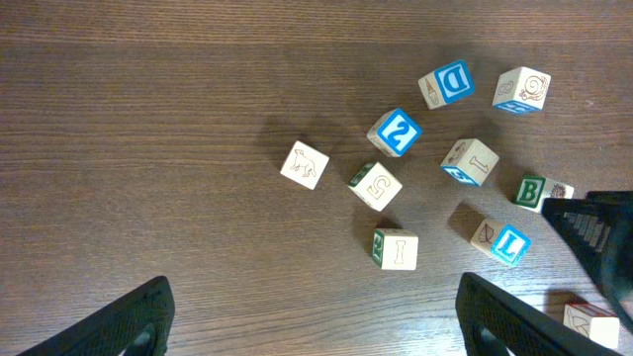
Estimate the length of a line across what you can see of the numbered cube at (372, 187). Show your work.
Actual span ≈ 3.2 cm
Opposite edges: (361, 199), (389, 172)
Span in the image = sqrt((389 - 361)^2 + (199 - 172)^2) = 39 px
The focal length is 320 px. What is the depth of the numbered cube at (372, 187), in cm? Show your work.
Distance from the camera = focal length * actual span / span in the image = 320 * 3.2 / 39 = 26.3 cm
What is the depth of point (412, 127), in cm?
26.8
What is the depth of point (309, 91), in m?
0.288
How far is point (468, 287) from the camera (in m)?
0.089
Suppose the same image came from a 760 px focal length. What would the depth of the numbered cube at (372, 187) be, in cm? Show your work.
Distance from the camera = focal length * actual span / span in the image = 760 * 3.2 / 39 = 62.4 cm
